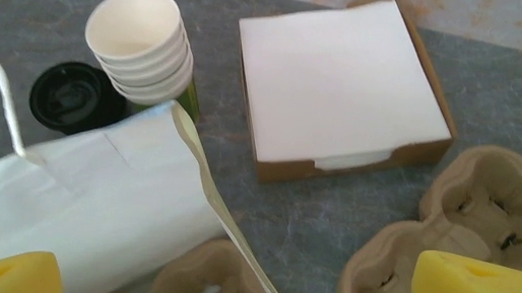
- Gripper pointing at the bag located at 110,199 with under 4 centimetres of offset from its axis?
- No
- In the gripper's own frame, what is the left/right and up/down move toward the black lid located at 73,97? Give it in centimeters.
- 19.9 centimetres left, 11.6 centimetres down
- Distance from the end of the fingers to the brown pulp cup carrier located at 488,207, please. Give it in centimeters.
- 37.1 centimetres
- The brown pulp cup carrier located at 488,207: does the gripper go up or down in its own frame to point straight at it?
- Down
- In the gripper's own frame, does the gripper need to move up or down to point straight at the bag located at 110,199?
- Down
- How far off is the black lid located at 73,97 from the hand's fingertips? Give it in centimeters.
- 44.7 centimetres
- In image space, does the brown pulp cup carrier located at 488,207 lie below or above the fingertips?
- Above
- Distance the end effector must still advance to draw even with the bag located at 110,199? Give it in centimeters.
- 12.8 centimetres
